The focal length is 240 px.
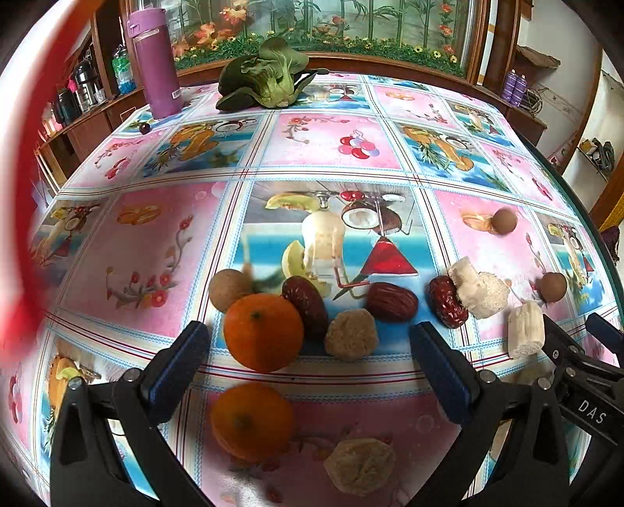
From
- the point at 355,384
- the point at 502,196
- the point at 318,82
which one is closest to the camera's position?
the point at 355,384

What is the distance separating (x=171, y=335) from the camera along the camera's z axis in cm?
10.9

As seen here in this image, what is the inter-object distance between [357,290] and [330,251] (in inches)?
1.15

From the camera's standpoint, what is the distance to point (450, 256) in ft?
0.458

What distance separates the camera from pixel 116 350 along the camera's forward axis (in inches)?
3.88

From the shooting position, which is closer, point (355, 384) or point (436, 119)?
point (355, 384)

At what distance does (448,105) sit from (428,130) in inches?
6.36

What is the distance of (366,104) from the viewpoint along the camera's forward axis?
30.0 cm

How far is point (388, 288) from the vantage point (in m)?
0.113

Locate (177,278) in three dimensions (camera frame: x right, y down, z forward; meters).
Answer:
(-0.080, 0.013, 0.129)

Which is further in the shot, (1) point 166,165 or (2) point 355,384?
(1) point 166,165

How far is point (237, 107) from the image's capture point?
27.8 centimetres

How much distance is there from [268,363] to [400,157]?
208 millimetres

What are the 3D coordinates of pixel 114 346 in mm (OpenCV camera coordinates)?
(-116, 53, 100)

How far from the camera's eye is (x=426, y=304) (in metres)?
0.120

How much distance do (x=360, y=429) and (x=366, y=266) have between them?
0.088m

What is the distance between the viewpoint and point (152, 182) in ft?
0.615

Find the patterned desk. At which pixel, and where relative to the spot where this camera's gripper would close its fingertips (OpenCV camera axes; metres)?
(332, 148), offset (0.022, -0.137, 0.079)
